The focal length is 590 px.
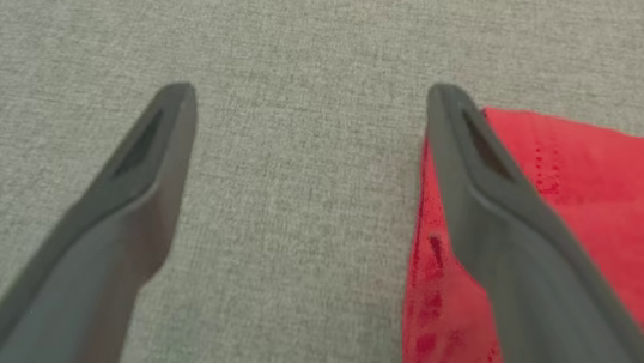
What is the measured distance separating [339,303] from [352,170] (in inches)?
1.54

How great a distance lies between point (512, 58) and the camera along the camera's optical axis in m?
0.203

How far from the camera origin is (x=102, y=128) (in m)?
0.179

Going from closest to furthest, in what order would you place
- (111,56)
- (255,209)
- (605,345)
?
(605,345)
(255,209)
(111,56)

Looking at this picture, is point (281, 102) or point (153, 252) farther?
point (281, 102)

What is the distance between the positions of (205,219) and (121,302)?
0.087 meters

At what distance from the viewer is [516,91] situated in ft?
0.636

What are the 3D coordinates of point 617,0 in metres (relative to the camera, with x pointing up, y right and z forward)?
(0.071, 0.117, 0.224)

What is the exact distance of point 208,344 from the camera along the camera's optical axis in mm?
149

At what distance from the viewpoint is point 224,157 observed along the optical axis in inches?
6.90

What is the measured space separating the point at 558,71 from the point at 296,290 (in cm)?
11.8

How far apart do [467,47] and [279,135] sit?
3.04 inches

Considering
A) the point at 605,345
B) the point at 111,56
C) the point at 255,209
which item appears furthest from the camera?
the point at 111,56

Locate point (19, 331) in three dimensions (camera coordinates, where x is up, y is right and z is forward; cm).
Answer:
(-1.6, -3.3, 6.6)

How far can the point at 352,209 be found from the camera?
0.168 meters

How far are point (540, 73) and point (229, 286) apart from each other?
125 mm

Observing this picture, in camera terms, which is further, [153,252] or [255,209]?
[255,209]

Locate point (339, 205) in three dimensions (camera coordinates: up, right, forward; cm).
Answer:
(-0.6, 0.5, 16.8)

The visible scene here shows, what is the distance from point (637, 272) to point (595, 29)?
0.362ft

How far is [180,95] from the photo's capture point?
0.097 metres

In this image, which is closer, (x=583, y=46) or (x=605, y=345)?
(x=605, y=345)

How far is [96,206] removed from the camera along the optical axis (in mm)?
78

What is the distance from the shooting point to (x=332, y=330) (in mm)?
152
